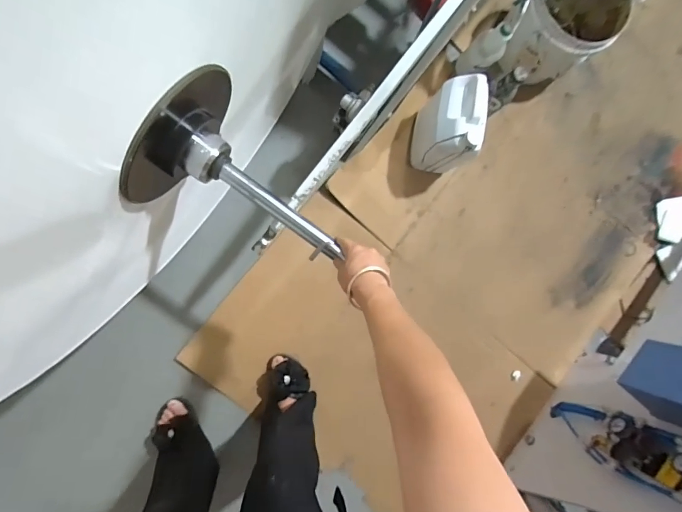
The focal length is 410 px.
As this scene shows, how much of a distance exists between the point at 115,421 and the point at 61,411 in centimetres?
13.4

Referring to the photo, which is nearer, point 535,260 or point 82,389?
point 82,389

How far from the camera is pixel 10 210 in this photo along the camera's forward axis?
450 mm

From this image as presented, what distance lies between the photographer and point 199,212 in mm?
1120

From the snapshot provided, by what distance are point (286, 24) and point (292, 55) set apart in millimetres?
167

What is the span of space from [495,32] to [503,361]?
0.91 metres

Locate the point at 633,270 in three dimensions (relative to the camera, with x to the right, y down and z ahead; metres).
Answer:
(0.904, 0.046, 1.286)

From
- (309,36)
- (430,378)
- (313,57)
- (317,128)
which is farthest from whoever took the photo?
(317,128)

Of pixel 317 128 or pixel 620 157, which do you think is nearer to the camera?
pixel 317 128

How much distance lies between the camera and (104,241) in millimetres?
641

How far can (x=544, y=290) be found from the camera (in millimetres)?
1258

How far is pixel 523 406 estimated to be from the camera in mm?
1251

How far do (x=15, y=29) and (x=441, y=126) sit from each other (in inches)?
33.78

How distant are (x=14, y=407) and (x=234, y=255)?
659mm

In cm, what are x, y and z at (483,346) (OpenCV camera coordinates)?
(42.9, 27.1, 124.2)

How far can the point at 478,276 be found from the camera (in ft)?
4.04

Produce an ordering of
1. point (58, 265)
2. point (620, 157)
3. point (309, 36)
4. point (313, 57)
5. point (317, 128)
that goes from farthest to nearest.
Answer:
point (620, 157) > point (317, 128) > point (313, 57) > point (309, 36) > point (58, 265)

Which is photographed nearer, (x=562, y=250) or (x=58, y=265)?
(x=58, y=265)

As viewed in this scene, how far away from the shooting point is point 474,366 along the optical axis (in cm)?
124.3

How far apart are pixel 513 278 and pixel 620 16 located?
740 millimetres

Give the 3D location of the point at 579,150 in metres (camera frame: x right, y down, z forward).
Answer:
(0.746, -0.331, 1.295)

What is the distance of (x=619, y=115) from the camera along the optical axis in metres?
1.31

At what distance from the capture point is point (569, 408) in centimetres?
109.4
